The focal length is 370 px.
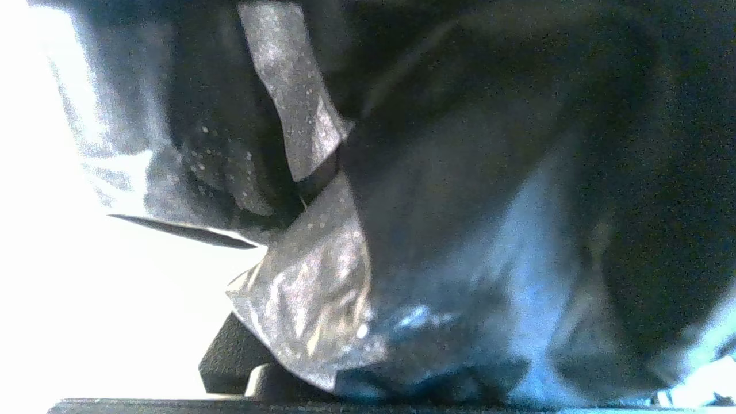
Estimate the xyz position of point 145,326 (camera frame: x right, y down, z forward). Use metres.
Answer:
(-0.167, 0.089, 0.274)

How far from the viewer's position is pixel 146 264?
0.780 ft

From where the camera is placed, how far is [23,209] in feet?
0.717

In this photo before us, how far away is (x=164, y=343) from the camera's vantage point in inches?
11.15

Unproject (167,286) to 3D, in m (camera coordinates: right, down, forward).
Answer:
(-0.137, 0.053, 0.248)

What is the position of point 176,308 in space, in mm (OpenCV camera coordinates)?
(-136, 71, 259)

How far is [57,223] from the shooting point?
22.3 cm

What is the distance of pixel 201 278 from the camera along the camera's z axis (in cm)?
24.2

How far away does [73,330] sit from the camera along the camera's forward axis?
282 mm

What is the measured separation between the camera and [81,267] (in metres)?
0.243

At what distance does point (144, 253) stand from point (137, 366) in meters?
0.134

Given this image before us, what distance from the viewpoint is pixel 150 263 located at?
0.237m

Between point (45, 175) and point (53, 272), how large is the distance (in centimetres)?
8.2

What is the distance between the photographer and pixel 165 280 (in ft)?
0.803
